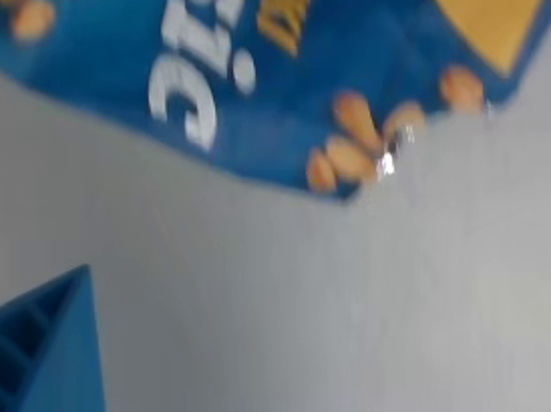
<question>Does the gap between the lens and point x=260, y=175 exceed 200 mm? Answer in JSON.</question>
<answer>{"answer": true}</answer>
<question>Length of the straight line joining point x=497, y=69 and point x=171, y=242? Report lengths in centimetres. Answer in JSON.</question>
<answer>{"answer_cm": 10.9}</answer>
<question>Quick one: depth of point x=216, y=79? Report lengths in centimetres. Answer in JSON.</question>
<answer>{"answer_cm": 31.1}</answer>
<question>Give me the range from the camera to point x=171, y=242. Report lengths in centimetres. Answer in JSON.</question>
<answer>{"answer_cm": 34.9}</answer>
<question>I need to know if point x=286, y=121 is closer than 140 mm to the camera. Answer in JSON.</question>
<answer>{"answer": false}</answer>
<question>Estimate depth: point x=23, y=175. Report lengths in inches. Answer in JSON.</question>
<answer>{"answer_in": 13.5}</answer>
